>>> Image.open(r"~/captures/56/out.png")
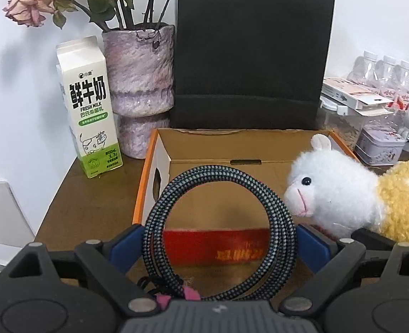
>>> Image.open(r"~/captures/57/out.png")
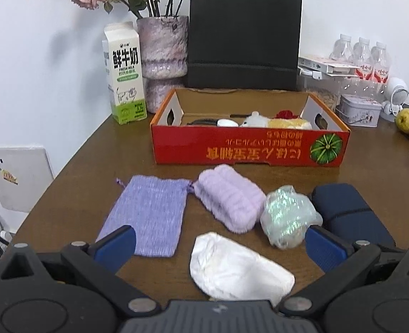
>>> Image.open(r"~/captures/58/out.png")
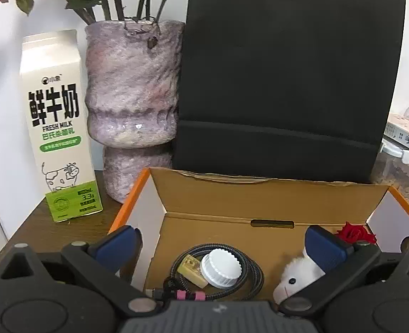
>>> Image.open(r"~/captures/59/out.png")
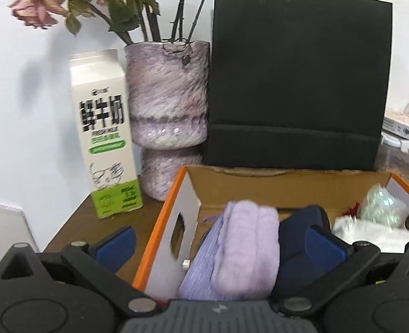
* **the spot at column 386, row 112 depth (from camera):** 37.9 cm.
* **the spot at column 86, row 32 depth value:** 42.2 cm.
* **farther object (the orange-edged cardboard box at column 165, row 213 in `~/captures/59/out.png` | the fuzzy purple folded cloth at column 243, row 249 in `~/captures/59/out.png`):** The orange-edged cardboard box.
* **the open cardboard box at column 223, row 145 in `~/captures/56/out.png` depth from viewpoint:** 46.5 cm.
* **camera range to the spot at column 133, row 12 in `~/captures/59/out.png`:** 30.0 cm.
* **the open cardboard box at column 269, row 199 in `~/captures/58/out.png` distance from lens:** 31.6 cm.
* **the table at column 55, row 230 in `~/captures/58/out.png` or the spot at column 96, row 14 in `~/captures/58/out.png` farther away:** The table at column 55, row 230 in `~/captures/58/out.png`.
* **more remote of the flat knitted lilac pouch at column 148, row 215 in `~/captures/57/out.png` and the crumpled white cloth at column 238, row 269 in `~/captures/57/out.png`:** The flat knitted lilac pouch.
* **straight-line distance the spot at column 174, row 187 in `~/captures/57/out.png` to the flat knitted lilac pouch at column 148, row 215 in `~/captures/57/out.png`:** 6.0 cm.
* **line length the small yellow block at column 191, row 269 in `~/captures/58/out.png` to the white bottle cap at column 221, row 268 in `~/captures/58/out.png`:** 2.8 cm.
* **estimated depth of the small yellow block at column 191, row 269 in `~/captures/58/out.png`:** 23.5 cm.
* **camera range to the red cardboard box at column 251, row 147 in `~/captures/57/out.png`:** 40.9 cm.
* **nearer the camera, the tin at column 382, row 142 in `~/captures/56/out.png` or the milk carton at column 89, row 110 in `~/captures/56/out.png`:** The milk carton.
